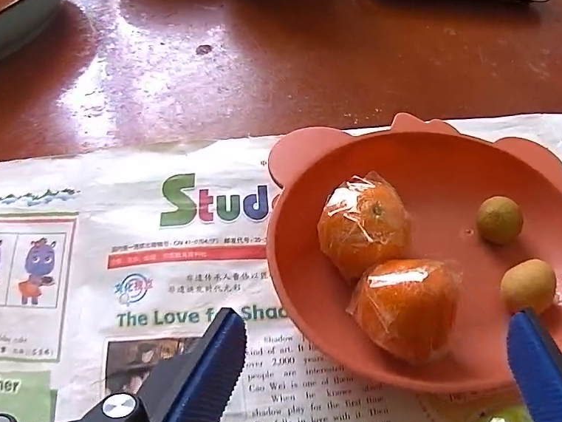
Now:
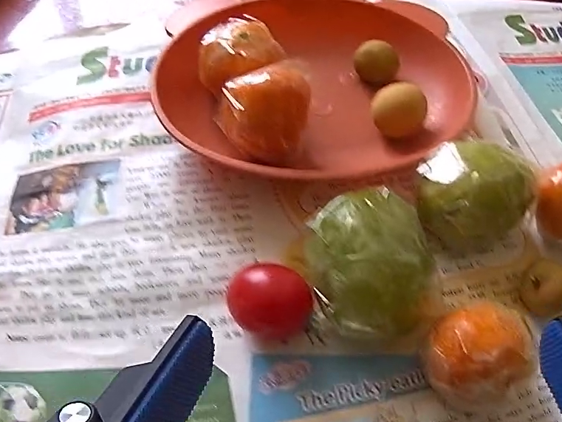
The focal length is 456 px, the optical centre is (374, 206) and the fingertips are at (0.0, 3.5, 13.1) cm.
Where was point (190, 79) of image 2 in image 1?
[309, 244]
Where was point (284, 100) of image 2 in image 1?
[437, 311]
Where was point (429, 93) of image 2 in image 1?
[556, 266]
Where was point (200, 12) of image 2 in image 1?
[309, 152]
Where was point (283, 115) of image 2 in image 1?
[435, 327]
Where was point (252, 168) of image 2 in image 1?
[399, 381]
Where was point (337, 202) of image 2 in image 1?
out of view
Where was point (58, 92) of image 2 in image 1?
[140, 232]
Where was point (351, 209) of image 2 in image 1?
out of view
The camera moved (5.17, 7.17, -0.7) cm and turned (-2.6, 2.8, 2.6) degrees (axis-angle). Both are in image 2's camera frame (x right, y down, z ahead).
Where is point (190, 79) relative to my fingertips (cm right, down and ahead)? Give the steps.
Match in image 1: (309, 244)
Lens distortion: too large to triangulate
Depth ≈ 20.6 cm
Right of the camera ≈ -9.1 cm
Down from the camera ≈ -6.3 cm
From the fingertips = (right, down, depth) - fingertips = (-9.1, -6.3, 20.6) - (0.0, 3.5, 13.1) = (-9.1, -9.8, 7.5) cm
Between the fingers? no
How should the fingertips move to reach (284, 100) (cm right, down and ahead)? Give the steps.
Match in image 1: (437, 311)
Lens distortion: small
Without the rotation = (437, 311) rotated by (2.6, -2.8, -2.6) degrees = (418, 286)
Disparity in y = 286 - 100 = 186 px
Pixels from centre = 286 - 206 = 80 px
Depth = (focal length × move down - pixels from centre × move ahead) / disparity = (456 × 7.17 - 80 × (-0.7)) / 186 = (3269.52 - (-56)) / 186 = 3325.52 / 186 = 17.9 cm
Right of the camera ≈ -3.6 cm
Down from the camera ≈ -4.3 cm
From the fingertips = (right, down, depth) - fingertips = (-3.6, -4.3, 17.9) - (0.0, 3.5, 13.1) = (-3.6, -7.8, 4.8) cm
Between the fingers? no
